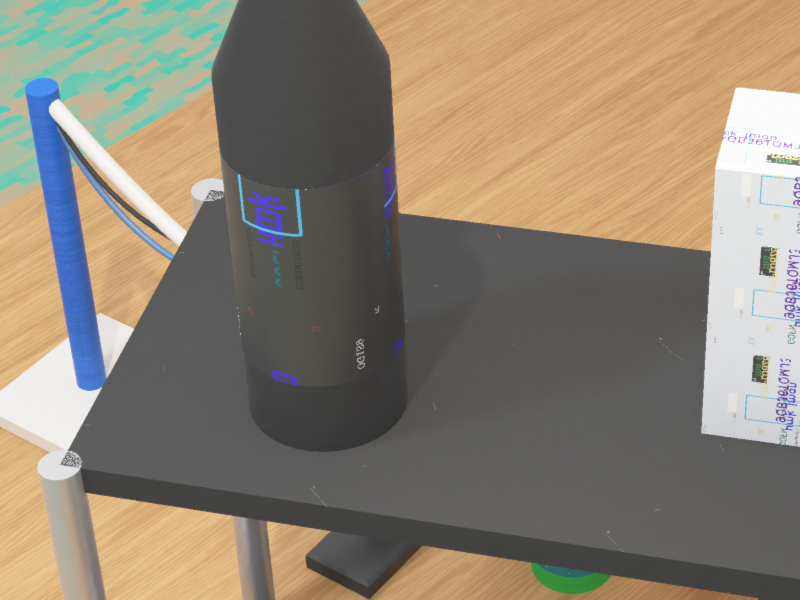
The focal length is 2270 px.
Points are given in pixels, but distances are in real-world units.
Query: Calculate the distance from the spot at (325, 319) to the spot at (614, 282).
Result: 197 mm.
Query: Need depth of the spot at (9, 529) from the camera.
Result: 1497 mm.
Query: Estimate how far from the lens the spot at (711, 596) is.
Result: 1423 mm.
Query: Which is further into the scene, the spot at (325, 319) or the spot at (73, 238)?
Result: The spot at (73, 238).
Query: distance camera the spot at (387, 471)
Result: 1036 mm.
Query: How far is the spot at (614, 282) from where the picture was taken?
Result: 1136 mm.
